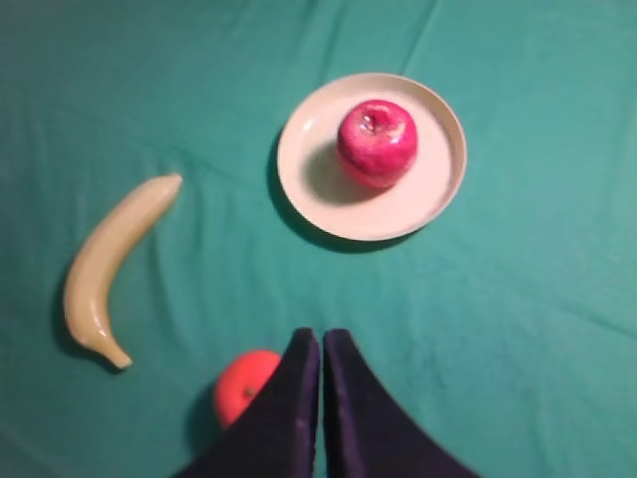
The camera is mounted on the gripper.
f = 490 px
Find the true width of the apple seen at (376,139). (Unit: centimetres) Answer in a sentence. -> That'd be about 7.3 centimeters.
